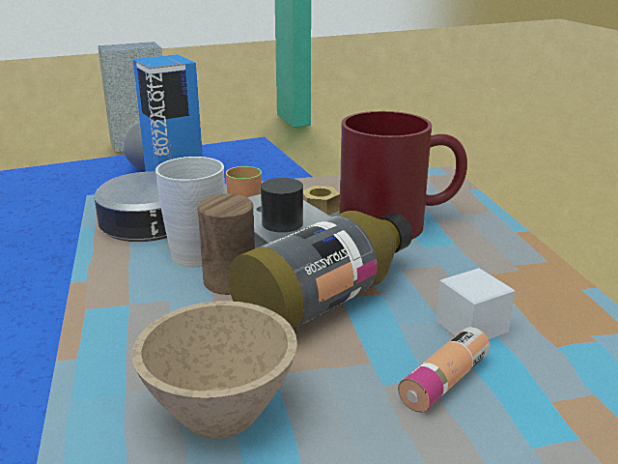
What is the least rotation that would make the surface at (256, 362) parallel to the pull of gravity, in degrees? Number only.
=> 29
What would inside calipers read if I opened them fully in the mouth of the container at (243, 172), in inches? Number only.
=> 1.3
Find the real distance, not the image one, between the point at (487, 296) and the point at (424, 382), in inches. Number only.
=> 3.4
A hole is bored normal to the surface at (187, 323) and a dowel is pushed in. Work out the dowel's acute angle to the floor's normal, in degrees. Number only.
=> 71
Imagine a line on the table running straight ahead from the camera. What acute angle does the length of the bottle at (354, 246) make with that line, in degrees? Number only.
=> 46
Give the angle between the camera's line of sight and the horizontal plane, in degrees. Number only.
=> 26
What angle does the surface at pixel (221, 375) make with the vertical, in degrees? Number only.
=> 31
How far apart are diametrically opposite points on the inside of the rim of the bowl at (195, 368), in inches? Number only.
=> 3.1
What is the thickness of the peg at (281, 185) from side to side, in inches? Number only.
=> 1.3
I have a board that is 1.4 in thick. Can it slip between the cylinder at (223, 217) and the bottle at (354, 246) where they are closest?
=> No
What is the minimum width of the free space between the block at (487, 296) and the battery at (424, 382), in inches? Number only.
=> 0.2
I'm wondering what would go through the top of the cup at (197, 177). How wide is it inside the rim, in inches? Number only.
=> 1.9
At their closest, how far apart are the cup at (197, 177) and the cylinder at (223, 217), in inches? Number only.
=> 0.3
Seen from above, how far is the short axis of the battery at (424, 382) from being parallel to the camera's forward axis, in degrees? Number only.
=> 48
